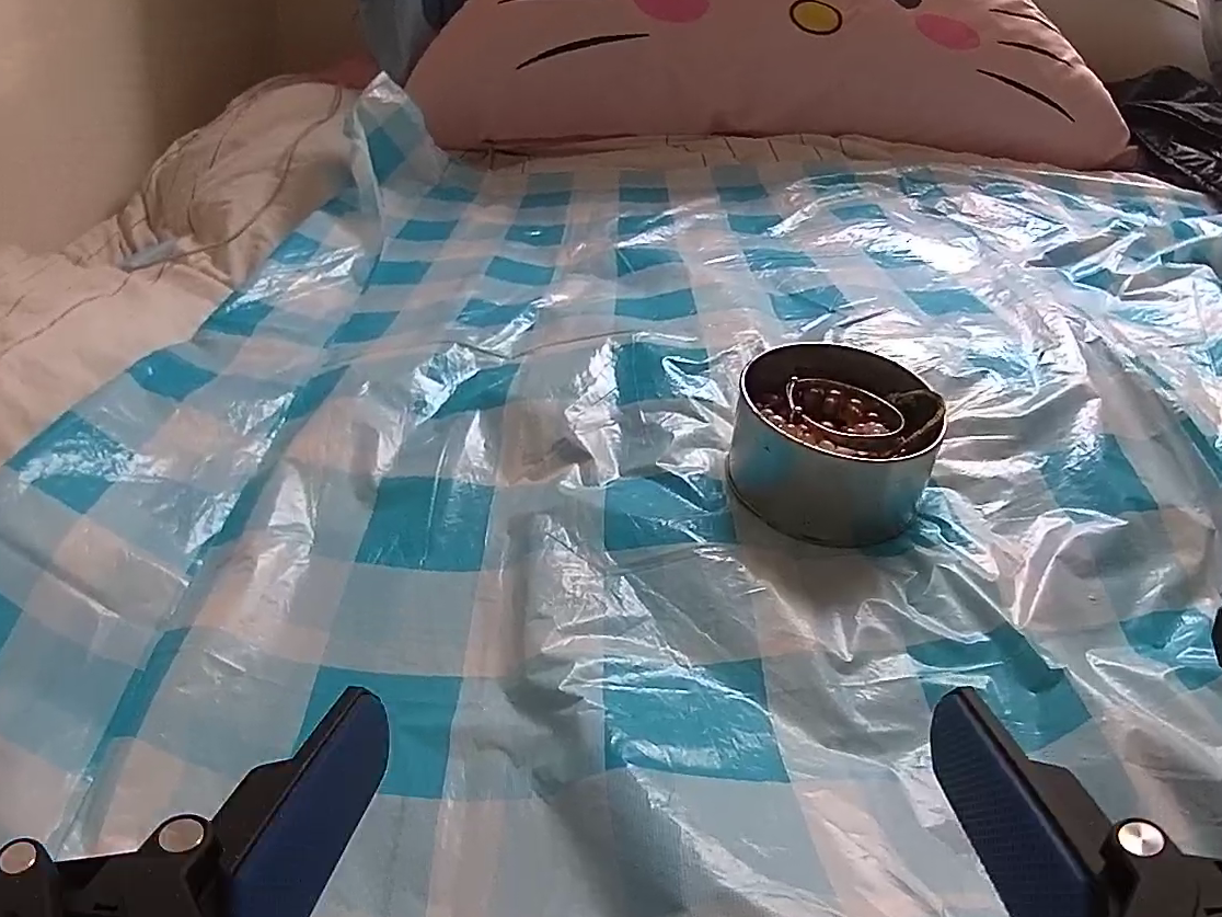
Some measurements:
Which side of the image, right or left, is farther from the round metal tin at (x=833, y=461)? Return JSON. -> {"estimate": "left"}
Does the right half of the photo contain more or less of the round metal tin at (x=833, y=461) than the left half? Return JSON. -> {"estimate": "more"}
